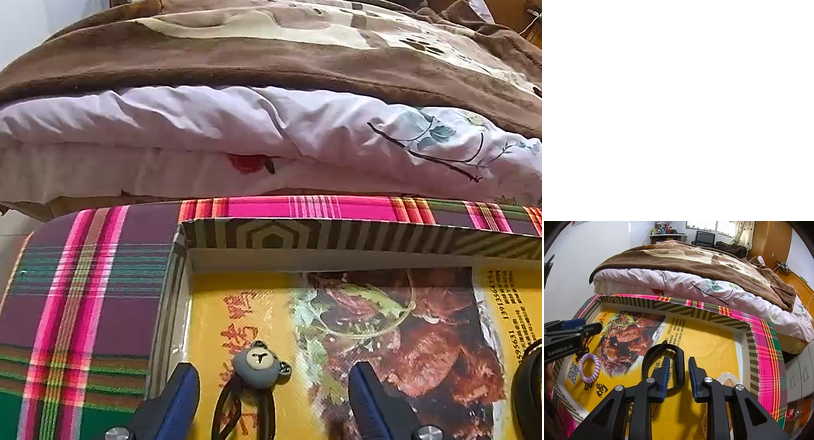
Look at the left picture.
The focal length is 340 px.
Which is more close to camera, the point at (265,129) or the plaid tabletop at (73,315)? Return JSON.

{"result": "plaid tabletop at (73,315)"}

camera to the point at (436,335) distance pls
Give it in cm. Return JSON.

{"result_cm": 15}

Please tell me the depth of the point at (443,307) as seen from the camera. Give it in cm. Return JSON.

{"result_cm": 16}

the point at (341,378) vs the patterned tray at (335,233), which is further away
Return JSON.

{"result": "patterned tray at (335,233)"}

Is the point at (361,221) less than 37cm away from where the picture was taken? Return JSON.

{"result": true}

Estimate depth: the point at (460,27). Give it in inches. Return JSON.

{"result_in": 51}

